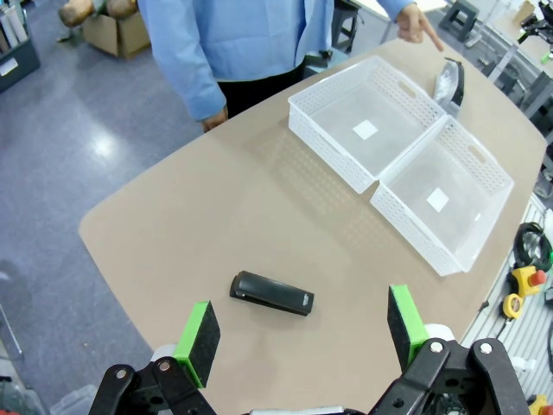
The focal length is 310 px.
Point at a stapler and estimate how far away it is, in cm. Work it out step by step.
Location: (271, 292)
Opposite edges: (231, 282), (311, 303)
Size in the image = √((311 − 231)² + (303 − 282)²) = 83 px
Physical size ≈ 11.6 cm
Depth = focal length × physical size ÷ size in the image = 310 × 11.6 ÷ 83 = 43.3 cm
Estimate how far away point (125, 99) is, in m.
1.724
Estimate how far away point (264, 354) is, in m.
0.422
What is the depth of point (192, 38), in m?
0.508
